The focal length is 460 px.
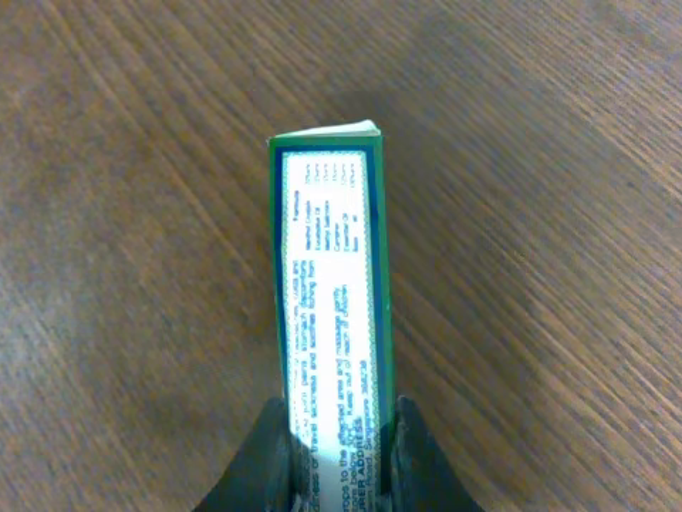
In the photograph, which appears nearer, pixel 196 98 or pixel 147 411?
pixel 147 411

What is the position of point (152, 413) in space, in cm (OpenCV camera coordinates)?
(-4.8, 4.0, 11.7)

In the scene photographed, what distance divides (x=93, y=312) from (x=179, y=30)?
9.8cm

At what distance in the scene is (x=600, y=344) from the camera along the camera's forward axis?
0.119 m

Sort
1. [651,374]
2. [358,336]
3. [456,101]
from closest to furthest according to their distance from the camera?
[358,336] → [651,374] → [456,101]

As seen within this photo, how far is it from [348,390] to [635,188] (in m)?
0.108

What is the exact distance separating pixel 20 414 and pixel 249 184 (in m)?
0.085

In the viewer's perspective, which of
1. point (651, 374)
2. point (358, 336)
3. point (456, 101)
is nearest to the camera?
point (358, 336)

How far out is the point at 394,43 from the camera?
0.495 feet

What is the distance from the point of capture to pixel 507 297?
0.123 meters

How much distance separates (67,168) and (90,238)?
2.6 centimetres

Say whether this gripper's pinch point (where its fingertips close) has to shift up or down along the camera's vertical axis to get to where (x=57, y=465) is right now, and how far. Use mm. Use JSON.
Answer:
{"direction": "down", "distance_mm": 18}

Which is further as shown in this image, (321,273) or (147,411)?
(147,411)

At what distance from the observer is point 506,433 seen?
0.370 ft

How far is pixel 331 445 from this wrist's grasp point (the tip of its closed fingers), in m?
0.019

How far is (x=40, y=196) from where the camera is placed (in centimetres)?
13.7

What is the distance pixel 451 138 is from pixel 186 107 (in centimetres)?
8.3

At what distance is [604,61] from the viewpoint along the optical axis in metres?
0.146

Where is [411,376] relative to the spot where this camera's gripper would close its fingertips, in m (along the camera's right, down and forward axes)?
(0.018, -0.004, 0.023)

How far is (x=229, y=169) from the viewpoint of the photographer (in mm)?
138

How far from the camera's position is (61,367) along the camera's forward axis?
121 millimetres

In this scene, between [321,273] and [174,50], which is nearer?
[321,273]

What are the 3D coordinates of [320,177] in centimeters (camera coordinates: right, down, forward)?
(-0.4, -1.5, 8.6)

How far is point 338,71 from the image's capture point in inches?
5.82

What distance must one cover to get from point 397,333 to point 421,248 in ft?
0.081

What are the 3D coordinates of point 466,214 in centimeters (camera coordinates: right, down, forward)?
(3.6, -1.2, 13.1)

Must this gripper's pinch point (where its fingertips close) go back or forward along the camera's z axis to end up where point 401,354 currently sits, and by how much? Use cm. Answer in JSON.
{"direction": "forward", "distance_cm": 2.5}
